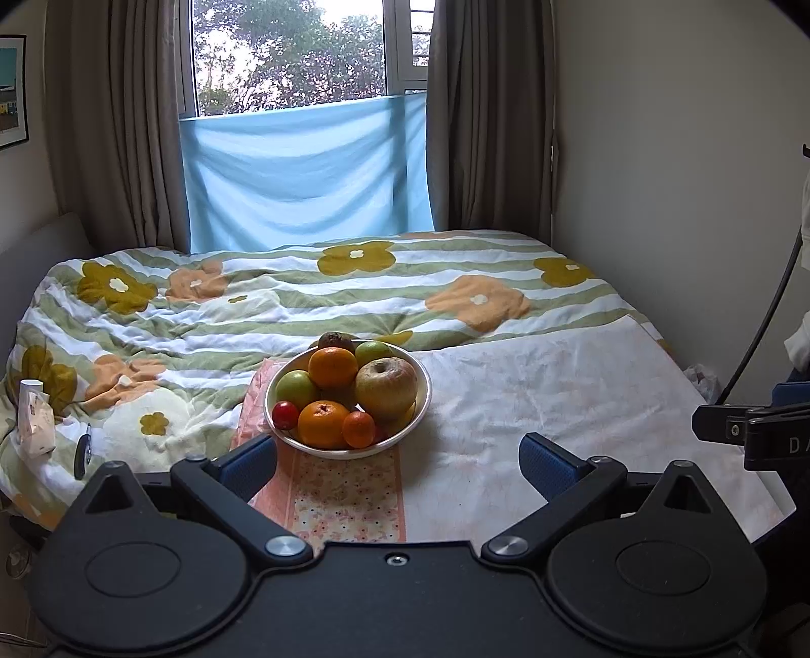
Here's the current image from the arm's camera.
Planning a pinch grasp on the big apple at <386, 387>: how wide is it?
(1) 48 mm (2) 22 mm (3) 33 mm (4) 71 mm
(4)
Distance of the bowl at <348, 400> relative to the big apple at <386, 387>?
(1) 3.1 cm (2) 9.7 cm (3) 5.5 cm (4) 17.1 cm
(3)
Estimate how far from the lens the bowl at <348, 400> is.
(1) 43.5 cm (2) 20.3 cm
(1)
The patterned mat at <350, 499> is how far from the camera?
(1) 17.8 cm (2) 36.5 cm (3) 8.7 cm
(2)
